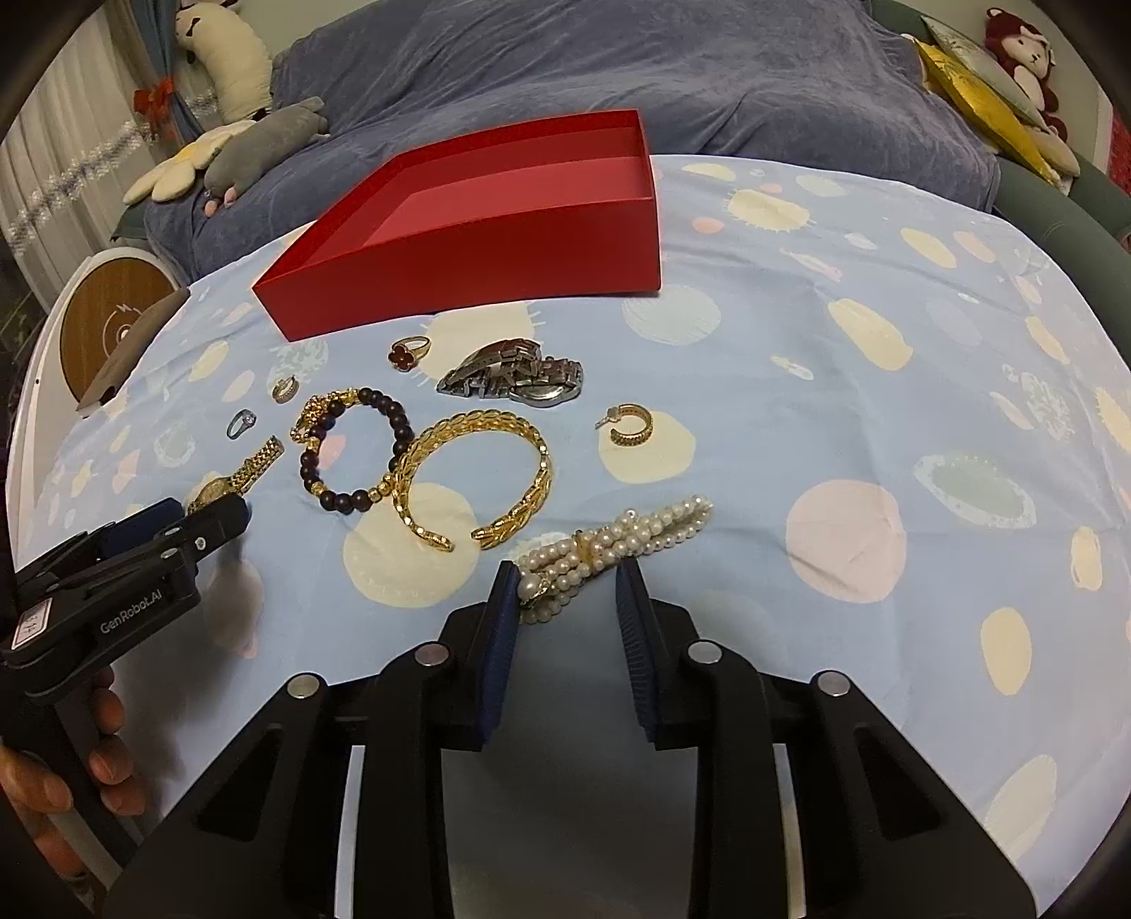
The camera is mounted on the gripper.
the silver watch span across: 1.0 in.
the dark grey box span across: Not in the image.
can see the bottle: No.
